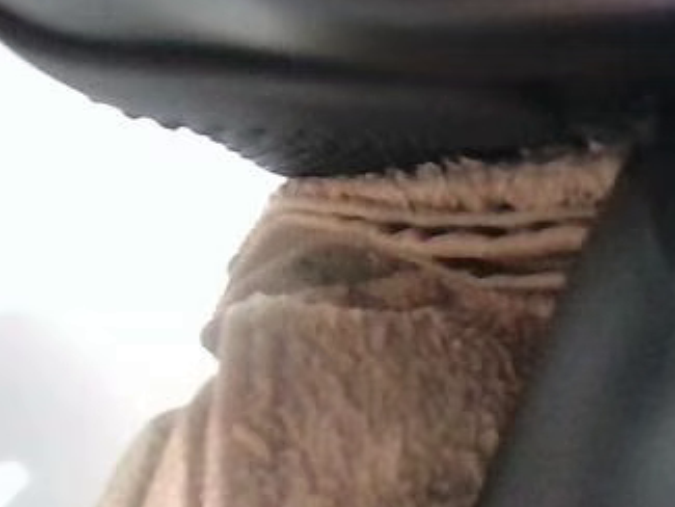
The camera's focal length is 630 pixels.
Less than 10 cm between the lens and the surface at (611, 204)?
yes
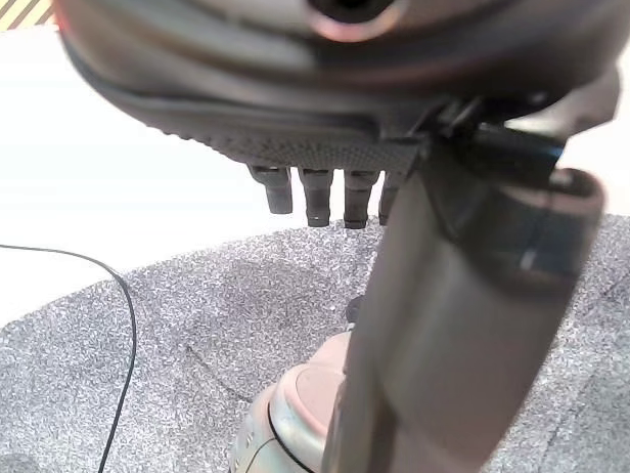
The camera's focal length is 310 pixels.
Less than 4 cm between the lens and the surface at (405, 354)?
no
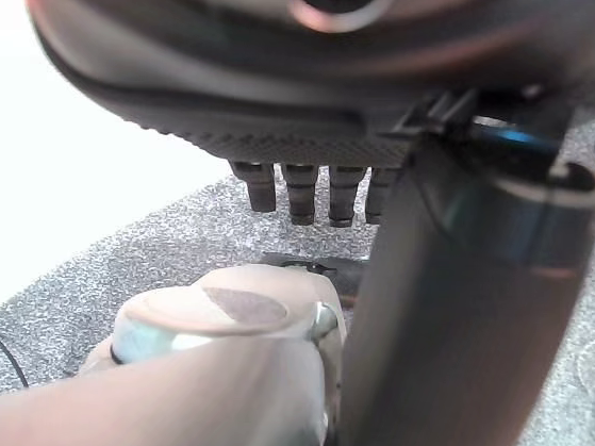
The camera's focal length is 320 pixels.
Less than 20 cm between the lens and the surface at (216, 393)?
yes
